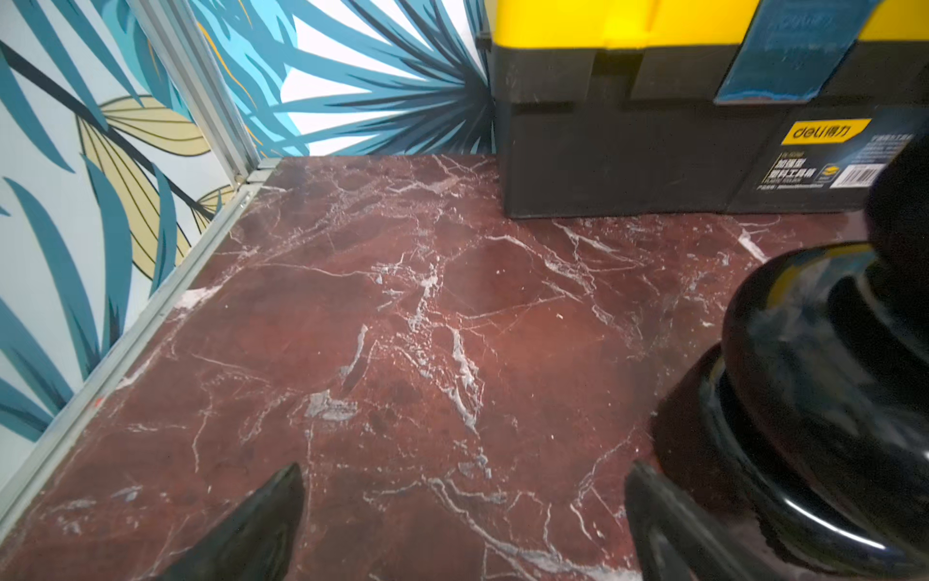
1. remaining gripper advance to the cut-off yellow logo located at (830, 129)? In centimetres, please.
Around 20.1 centimetres.
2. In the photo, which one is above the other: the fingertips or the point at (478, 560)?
The fingertips.
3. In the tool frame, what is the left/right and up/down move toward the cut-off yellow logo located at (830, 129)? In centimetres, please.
Right 27.1 centimetres, up 7.8 centimetres.
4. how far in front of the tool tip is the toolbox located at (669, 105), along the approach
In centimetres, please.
Around 18.7 centimetres.
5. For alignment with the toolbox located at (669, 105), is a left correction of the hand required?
No.
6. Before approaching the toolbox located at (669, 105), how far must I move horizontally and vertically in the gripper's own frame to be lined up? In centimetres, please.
Right 14.0 centimetres, up 9.3 centimetres.
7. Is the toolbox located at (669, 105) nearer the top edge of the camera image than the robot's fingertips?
Yes.
